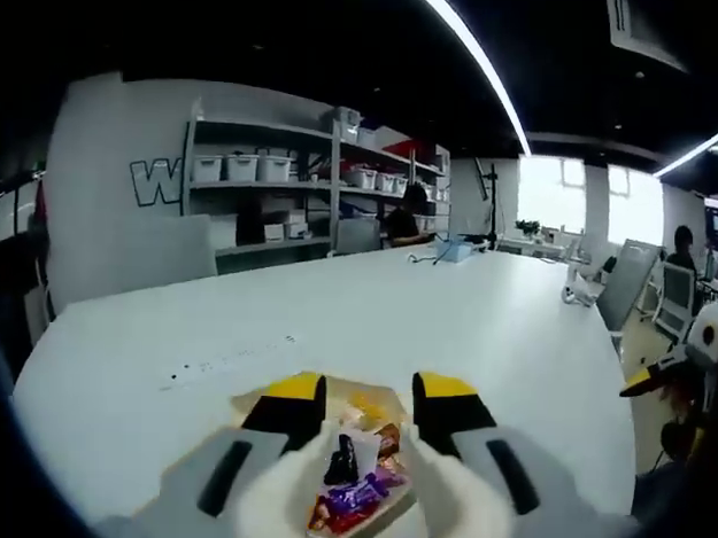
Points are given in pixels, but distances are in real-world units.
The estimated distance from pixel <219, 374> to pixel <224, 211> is 2.254 m.
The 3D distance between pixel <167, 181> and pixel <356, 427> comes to 2.516 m.
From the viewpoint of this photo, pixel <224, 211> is 2.105 m away.
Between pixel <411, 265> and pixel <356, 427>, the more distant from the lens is pixel <411, 265>.
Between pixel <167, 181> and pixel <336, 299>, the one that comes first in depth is pixel <336, 299>.
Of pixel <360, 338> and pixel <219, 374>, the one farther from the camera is pixel <360, 338>.
